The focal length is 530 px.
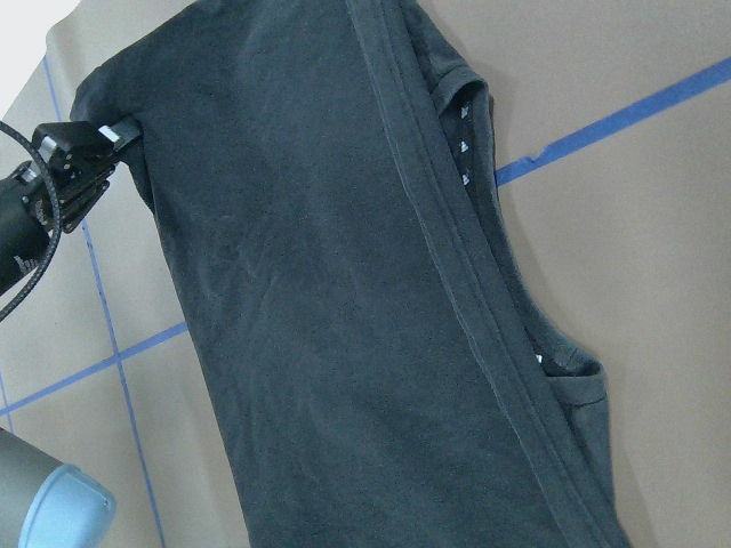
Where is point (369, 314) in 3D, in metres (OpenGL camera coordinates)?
(0.002, -0.030, -0.378)

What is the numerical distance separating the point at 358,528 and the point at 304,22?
384mm

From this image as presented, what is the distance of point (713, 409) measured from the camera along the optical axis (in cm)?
26.0

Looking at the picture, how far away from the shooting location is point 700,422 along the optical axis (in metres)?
0.263

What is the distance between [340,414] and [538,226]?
0.671 feet

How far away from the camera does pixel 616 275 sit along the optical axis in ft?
0.927

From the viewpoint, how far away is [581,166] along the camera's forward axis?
0.947 feet

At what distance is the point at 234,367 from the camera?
0.476 meters

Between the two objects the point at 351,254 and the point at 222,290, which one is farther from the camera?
the point at 222,290

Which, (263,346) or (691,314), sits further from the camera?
(263,346)

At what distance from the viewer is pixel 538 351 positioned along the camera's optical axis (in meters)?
0.305

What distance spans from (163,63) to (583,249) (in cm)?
40.0

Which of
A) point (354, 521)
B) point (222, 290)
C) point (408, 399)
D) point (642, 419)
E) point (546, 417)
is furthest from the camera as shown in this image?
point (222, 290)

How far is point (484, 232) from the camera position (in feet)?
1.052

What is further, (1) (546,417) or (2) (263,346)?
(2) (263,346)

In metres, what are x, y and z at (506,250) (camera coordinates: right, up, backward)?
(0.082, 0.013, -0.312)

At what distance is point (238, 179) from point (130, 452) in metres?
0.375

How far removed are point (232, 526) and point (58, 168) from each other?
358mm

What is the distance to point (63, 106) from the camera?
2.129 ft

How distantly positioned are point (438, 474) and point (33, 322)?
2.201 ft

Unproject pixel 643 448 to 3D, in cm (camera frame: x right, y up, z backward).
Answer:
(14.7, -9.4, -28.0)

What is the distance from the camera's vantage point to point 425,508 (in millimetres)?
359

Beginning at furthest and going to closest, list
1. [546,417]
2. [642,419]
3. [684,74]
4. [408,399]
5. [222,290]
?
[222,290] → [408,399] → [546,417] → [642,419] → [684,74]
